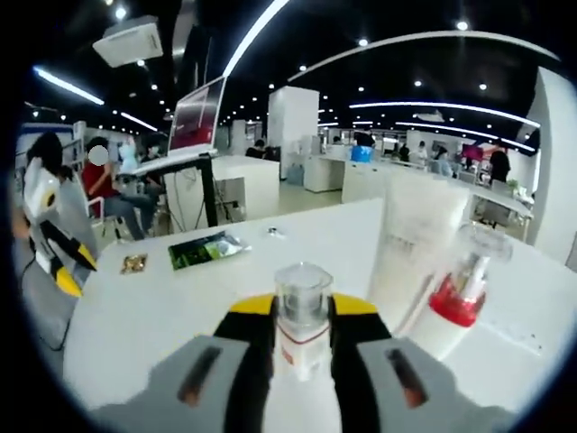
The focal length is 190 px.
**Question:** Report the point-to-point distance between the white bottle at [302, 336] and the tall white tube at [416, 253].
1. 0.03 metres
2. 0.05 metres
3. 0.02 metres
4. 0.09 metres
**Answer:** 4

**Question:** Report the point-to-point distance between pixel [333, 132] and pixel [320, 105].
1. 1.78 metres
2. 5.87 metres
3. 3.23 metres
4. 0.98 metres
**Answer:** 4

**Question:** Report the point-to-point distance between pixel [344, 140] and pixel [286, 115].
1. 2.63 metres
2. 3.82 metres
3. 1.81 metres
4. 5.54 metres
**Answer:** 3

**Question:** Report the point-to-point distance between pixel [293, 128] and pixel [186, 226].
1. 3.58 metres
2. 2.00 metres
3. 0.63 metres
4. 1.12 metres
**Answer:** 1

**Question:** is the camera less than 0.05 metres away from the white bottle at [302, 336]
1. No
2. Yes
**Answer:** 1

